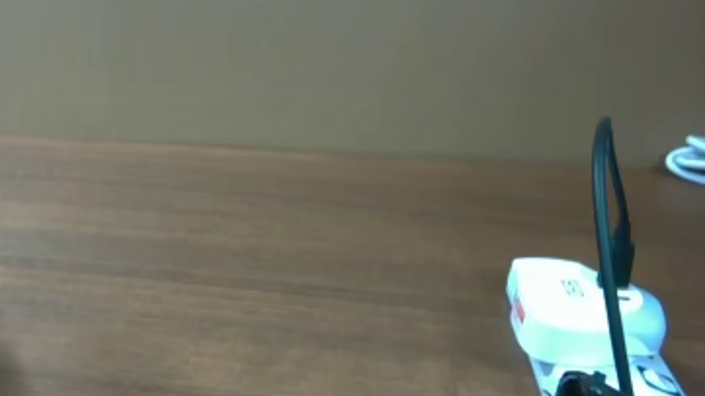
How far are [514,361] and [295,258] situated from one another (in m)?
0.162

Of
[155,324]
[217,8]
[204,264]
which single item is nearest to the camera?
[155,324]

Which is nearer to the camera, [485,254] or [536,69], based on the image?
[485,254]

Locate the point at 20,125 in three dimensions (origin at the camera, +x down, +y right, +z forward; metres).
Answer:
(-0.076, -0.352, 0.623)

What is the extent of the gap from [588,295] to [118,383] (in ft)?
0.841

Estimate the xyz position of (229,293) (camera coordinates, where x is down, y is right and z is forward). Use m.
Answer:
(0.064, -0.084, 0.423)

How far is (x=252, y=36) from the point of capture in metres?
0.589

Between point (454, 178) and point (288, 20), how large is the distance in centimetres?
21.3

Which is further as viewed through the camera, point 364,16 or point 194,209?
point 364,16

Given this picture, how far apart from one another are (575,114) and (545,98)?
0.033 meters

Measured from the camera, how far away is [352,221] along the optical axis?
0.524 m

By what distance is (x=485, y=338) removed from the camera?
409 millimetres

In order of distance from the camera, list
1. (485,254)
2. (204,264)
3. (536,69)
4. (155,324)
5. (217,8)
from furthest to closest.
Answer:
(536,69)
(217,8)
(485,254)
(204,264)
(155,324)

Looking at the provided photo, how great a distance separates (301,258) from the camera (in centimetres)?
47.0

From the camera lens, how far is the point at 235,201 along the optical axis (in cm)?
53.8

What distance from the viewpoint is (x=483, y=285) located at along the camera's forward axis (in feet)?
1.505

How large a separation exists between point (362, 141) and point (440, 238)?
171 mm

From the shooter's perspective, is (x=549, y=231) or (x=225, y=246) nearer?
(x=225, y=246)

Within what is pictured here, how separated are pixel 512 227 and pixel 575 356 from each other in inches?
7.73

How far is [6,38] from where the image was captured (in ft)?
1.899

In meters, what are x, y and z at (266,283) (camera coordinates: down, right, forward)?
(0.059, -0.061, 0.438)

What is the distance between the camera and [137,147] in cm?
62.3

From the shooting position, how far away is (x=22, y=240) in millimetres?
454
